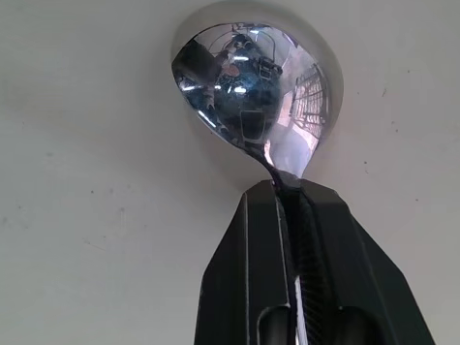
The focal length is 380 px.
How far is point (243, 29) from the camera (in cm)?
9.5
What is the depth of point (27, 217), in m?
0.101
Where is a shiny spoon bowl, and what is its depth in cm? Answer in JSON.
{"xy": [256, 72], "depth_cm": 9.2}
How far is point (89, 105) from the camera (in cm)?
10.0
